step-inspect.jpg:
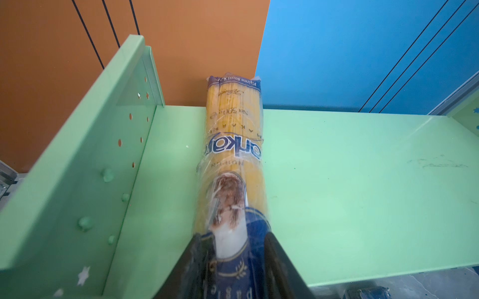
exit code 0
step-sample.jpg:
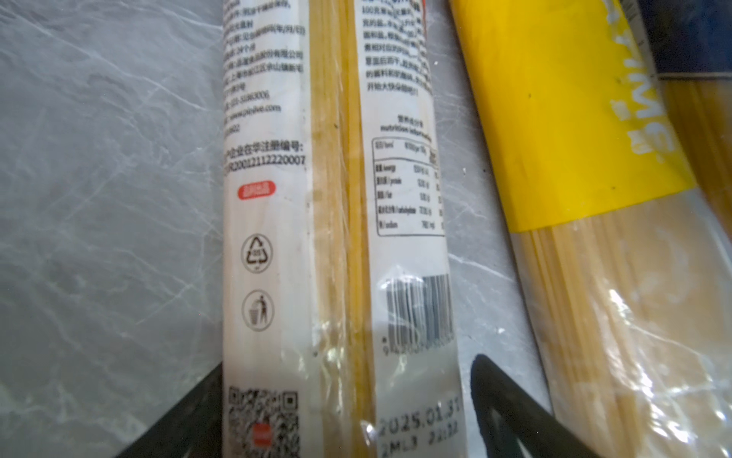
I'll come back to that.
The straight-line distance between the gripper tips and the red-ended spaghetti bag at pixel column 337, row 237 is 50 mm.
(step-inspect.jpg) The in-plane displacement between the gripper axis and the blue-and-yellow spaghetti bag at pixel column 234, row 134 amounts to 3 mm right and 25 mm up.
